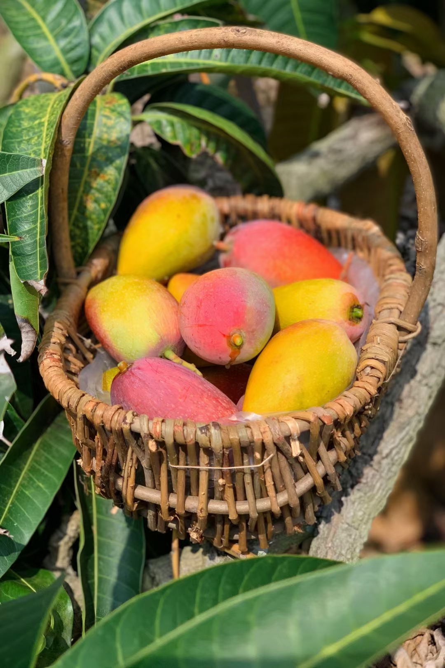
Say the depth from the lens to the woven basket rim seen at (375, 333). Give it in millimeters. The depth is 646 millimeters.
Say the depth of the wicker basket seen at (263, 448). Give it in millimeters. The depth is 576 millimeters.
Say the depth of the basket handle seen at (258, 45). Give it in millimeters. The depth is 594 millimeters.
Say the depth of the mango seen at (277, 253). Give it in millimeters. The depth is 746 millimeters.
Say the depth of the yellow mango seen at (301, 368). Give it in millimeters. The depth is 611 millimeters.
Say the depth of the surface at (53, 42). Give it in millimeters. The depth is 770 millimeters.
